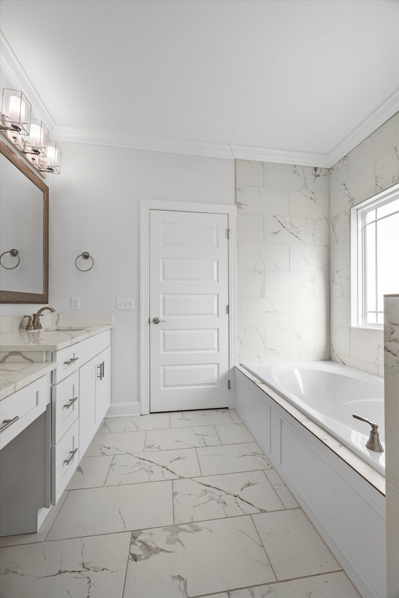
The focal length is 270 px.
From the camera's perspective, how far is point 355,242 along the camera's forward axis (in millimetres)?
2547

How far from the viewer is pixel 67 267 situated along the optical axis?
239cm

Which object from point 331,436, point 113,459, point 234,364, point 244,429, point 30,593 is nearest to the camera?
point 30,593

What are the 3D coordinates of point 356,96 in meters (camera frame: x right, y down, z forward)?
(1.17, -1.51, 2.00)

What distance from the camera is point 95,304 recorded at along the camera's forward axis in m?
2.43

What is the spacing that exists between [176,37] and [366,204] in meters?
1.95

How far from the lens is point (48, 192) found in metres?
2.35

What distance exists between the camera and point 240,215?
106 inches

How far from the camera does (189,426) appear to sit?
89.3 inches

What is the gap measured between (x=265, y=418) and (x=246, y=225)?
69.9 inches

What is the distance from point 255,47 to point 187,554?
2656 millimetres

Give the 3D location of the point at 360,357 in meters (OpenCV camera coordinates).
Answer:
(1.46, 0.53, 2.43)

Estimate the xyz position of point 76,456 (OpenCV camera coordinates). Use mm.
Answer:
(-705, 905, 1539)

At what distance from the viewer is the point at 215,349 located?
104 inches

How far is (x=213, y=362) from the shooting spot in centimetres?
264

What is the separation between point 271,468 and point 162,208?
225 cm

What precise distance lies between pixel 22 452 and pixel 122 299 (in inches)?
56.7

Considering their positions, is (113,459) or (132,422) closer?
(113,459)

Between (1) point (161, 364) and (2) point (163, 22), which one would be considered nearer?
(2) point (163, 22)

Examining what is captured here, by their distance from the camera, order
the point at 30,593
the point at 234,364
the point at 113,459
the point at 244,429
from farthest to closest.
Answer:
the point at 234,364 > the point at 244,429 > the point at 113,459 > the point at 30,593

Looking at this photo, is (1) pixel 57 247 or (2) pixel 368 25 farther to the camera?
(1) pixel 57 247

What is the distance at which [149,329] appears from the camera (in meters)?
2.53

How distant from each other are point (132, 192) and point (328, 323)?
2.39m
